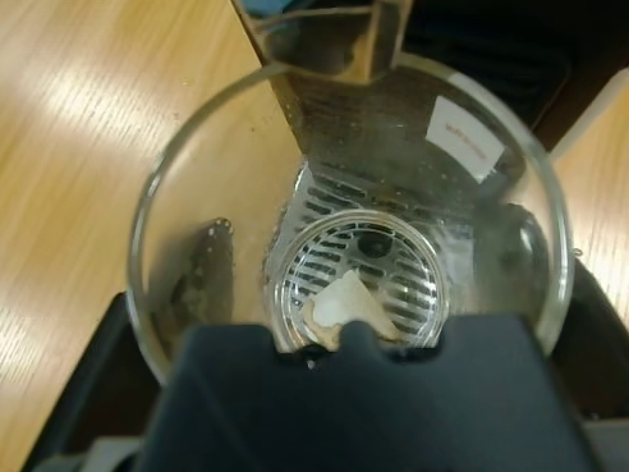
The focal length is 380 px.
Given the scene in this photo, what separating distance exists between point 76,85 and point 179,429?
0.253 metres

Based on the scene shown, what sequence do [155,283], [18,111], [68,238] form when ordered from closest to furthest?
[155,283] → [68,238] → [18,111]

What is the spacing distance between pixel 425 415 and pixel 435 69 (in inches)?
2.76

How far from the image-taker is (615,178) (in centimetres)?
16.5

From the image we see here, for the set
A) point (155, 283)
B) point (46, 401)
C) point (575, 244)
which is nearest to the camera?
point (155, 283)

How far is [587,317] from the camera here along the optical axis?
0.074 meters

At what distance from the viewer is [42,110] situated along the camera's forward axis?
0.236 meters

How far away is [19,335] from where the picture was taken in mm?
198

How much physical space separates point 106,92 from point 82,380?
0.674 ft

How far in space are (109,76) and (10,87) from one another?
2.56 inches

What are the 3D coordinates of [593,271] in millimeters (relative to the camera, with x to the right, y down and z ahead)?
(123, 16, 156)

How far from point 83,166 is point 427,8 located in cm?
20.8

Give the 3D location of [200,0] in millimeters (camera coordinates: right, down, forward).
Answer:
(-69, -143, 240)

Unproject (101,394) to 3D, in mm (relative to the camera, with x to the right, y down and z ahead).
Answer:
(-41, 30, 76)

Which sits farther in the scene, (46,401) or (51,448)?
(46,401)

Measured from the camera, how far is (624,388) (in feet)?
0.212

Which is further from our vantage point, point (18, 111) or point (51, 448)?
point (18, 111)

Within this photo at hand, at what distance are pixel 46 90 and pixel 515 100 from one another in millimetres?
263

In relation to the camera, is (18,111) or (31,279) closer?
(31,279)

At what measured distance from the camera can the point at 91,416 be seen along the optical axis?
0.073 metres

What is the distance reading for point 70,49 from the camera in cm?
24.7

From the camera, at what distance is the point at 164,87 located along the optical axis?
22.6cm

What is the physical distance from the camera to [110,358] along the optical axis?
0.260ft
